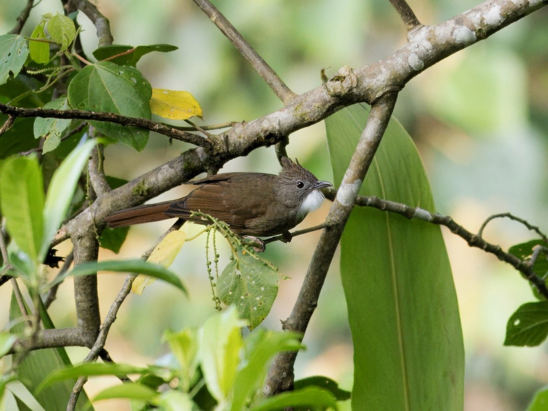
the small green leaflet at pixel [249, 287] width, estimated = 5.3 centimeters
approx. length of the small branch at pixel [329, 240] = 28.7 centimeters
